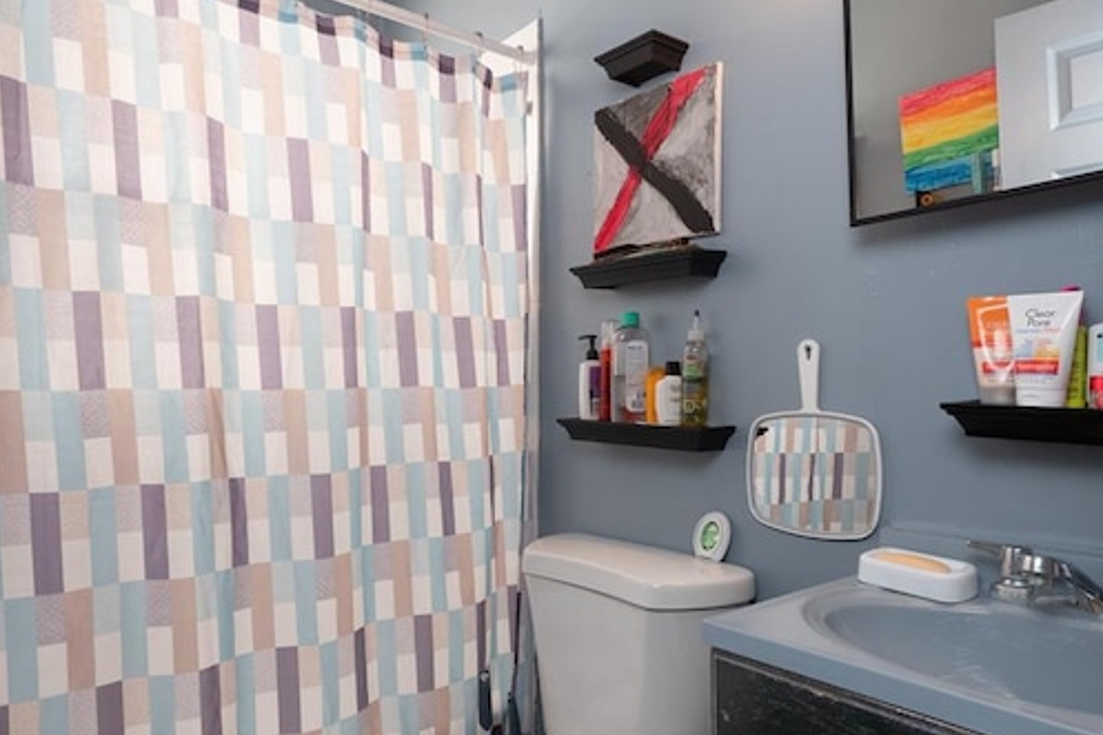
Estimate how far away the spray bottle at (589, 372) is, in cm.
162.7
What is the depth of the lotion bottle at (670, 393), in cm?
144.0
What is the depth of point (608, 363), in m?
1.599
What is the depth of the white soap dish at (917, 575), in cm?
103.9
